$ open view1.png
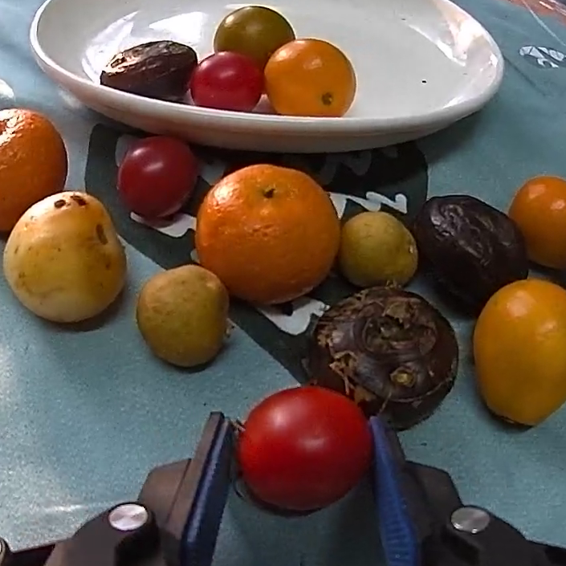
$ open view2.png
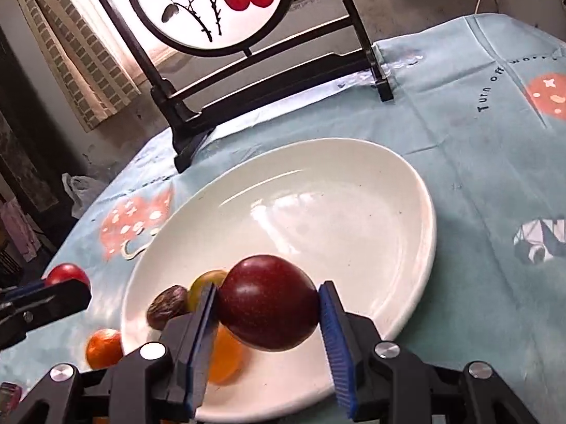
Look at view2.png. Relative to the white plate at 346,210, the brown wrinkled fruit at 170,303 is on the left in the image.
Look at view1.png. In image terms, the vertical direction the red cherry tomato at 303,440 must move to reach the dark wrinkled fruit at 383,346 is up.
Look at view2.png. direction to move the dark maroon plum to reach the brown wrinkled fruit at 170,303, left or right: left
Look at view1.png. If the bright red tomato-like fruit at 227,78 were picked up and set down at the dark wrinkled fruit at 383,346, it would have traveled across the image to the right.
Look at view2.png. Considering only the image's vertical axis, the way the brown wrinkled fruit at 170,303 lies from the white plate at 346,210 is down.
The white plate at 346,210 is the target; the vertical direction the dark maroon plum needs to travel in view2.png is up.
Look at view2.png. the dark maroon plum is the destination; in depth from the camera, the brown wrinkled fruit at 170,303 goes closer
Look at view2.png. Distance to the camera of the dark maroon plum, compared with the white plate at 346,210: closer.
